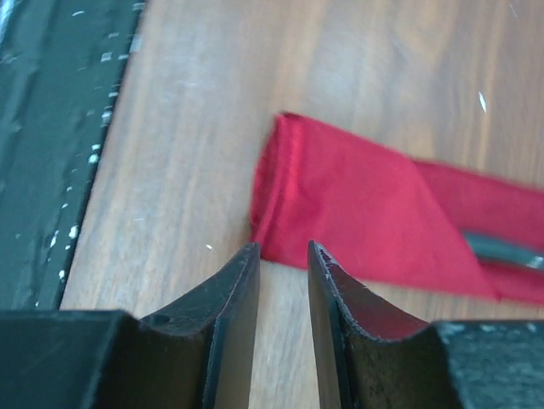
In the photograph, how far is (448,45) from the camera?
249 mm

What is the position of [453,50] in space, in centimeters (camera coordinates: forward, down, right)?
(25.0, -10.6, 12.6)

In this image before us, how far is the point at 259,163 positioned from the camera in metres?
0.22

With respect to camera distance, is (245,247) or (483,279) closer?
(245,247)

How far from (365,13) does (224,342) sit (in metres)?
0.24

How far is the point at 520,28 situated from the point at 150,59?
25.8cm

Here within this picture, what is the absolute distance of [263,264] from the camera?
0.22 meters

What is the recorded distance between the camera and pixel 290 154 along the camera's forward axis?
0.20m

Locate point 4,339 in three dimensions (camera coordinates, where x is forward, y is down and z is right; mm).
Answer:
(34, 12, -24)

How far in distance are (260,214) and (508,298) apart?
17.3 cm

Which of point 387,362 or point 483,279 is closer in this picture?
point 387,362

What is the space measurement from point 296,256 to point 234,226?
41 millimetres

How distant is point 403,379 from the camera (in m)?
0.04

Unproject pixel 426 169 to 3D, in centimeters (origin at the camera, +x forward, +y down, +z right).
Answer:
(22.5, -2.1, 9.6)

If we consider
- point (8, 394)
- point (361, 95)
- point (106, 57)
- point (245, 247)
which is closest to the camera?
point (8, 394)

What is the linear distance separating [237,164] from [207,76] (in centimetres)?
5.5

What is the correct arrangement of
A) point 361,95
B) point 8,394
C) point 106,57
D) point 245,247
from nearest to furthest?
1. point 8,394
2. point 245,247
3. point 106,57
4. point 361,95

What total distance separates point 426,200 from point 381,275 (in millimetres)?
53

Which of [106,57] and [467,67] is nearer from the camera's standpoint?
[106,57]

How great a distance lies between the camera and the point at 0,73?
0.656ft

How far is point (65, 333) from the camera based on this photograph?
34 mm

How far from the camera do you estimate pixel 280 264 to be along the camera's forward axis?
21.6cm

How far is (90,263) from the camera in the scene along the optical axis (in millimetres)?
207
